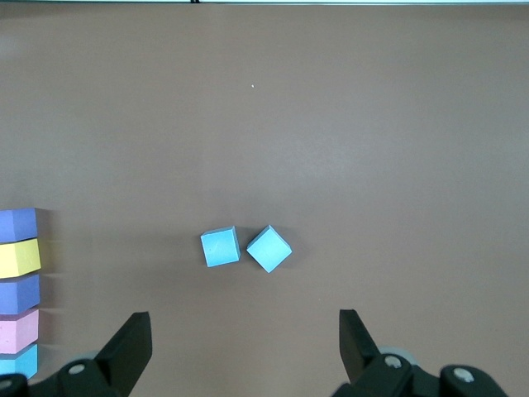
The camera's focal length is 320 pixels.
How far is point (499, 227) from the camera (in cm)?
64.3
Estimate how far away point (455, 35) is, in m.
0.62
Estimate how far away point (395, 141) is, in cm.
63.6
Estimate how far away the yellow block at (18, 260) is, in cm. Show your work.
Actual span: about 6.2 cm
Edge pixels: (16, 243), (21, 275)
Span in pixels = sqrt((21 - 16)^2 + (275 - 243)^2) = 32 px
Depth = focal length * actual span / span in pixels = 320 * 6.2 / 32 = 62.0 cm
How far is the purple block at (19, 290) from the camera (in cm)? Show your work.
Actual span: about 6.6 cm
Edge pixels: (19, 277), (20, 312)
Span in pixels = sqrt((20 - 19)^2 + (312 - 277)^2) = 35 px
Depth = focal length * actual span / span in pixels = 320 * 6.6 / 35 = 60.3 cm
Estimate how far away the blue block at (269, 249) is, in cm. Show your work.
Actual span: about 6.5 cm
Edge pixels: (256, 236), (281, 261)
Span in pixels = sqrt((281 - 256)^2 + (261 - 236)^2) = 35 px
Depth = focal length * actual span / span in pixels = 320 * 6.5 / 35 = 59.4 cm
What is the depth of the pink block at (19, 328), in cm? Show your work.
Actual span: about 6.9 cm
Edge pixels: (19, 314), (19, 351)
Span in pixels = 351 - 314 = 37 px
Depth = focal length * actual span / span in pixels = 320 * 6.9 / 37 = 59.7 cm
